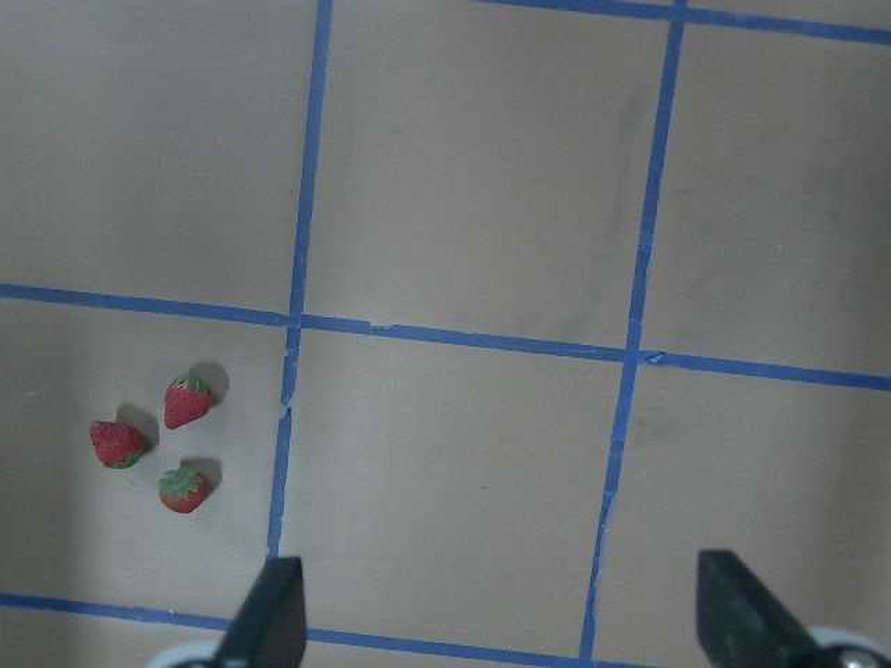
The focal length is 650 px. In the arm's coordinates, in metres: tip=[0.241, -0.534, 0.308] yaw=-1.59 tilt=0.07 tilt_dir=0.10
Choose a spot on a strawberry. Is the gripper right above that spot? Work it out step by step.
Strawberry: pixel (119, 444)
Where the gripper would land: (473, 400)
Gap right in the image ≈ -0.246 m
Gap up in the image ≈ -0.023 m
Image right, in the arm's axes = (cos(yaw), sin(yaw)) = (cos(-1.59), sin(-1.59)) = (-0.019, -1.000)
Image up, in the arm's axes = (-sin(yaw), cos(yaw)) = (1.000, -0.019)
Move = gap right · image right + gap up · image up = -0.246 · (-0.019, -1.000) + (-0.023) · (1.000, -0.019) = (-0.018, 0.246) m
New position = tip + move = (0.241, -0.534) + (-0.018, 0.246) = (0.223, -0.288) m
Distance to move = √((-0.018)² + 0.246²) = 0.247 m
Lined up (within 0.02 m)? 0.247 ≥ 0.02, so no
